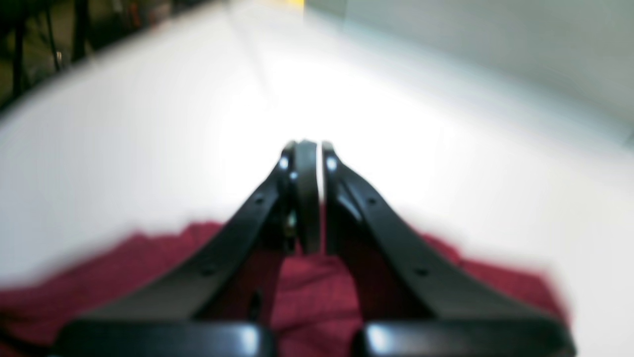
Estimate the camera's range to the spot at pixel (x=604, y=89). No need to be exact. Reply in plain English. The spot at pixel (x=604, y=89) sits about 16 in away.
Tell me the distance between the camera and the spot at pixel (x=571, y=324). No need to be exact. Reply in plain English. Depth: 11 in.
Say the depth of the spot at pixel (x=510, y=275). No need to be exact. Reply in plain English. Estimated at 12 in.
How much distance lies between the spot at pixel (x=604, y=89) and the spot at pixel (x=518, y=210), point to point? No need to be exact. Reply in plain English. I get 10 in.
Which has more distance from the camera: the spot at pixel (x=226, y=308) or the spot at pixel (x=623, y=195)? Reply in plain English. the spot at pixel (x=623, y=195)
